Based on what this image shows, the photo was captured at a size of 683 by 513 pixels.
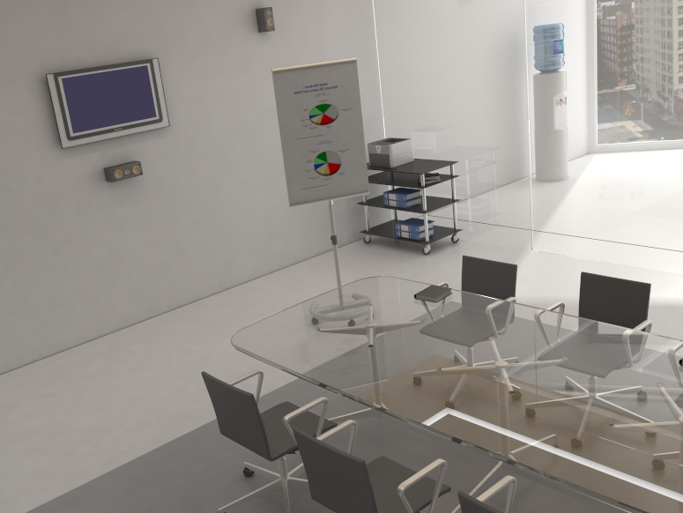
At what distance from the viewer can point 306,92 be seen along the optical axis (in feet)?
19.5

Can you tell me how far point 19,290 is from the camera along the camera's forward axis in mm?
6194

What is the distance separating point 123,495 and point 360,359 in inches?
62.5

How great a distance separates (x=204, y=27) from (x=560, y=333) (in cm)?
448

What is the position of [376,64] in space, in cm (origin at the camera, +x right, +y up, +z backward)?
(38, 208, -854)

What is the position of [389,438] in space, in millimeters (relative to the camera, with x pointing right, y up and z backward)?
(283, -1085, -4656)

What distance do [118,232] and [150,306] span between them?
76cm

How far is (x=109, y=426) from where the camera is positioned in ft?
16.9

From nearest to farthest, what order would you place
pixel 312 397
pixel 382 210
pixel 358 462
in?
pixel 358 462 < pixel 312 397 < pixel 382 210

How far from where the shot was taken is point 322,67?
594 centimetres

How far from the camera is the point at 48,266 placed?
633cm

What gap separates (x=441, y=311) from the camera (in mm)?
4565

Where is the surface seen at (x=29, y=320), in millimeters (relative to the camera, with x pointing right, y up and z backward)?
(-2547, -521, -6284)

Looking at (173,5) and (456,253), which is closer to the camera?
(173,5)

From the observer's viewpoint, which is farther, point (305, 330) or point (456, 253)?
point (456, 253)

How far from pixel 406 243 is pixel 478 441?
17.4 ft

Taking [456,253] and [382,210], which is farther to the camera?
[382,210]

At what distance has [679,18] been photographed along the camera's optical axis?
6.13 m

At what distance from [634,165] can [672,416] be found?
12.9 feet

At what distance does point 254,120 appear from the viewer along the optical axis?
7528mm

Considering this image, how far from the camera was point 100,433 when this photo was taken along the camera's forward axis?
16.7ft

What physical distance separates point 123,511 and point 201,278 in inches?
134

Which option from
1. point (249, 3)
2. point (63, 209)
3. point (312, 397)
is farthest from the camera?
point (249, 3)
